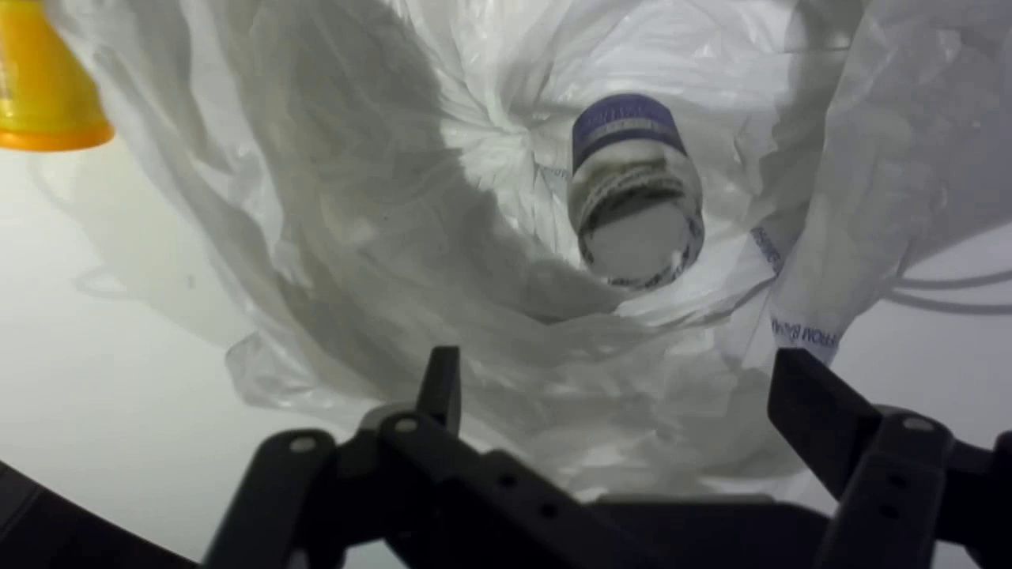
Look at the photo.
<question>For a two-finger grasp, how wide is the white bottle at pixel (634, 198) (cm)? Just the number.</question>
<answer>4.4</answer>
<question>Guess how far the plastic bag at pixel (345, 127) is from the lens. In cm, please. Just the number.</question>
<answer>25.2</answer>
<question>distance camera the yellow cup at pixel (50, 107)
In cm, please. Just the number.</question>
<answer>22.9</answer>
